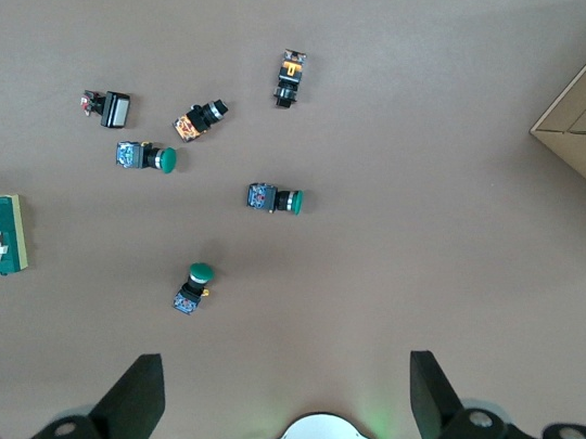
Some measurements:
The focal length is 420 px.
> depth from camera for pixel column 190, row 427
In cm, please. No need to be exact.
The depth is 76 centimeters.
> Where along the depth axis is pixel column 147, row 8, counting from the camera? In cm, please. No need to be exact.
59 centimeters from the camera.
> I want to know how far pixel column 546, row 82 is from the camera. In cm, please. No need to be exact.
I'd estimate 57 centimeters.
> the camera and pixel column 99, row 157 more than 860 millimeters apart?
no
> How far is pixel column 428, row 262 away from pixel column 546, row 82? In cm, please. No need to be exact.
31 centimeters or so.
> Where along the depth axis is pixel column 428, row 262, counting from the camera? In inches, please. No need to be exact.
The camera is 26 inches from pixel column 428, row 262.
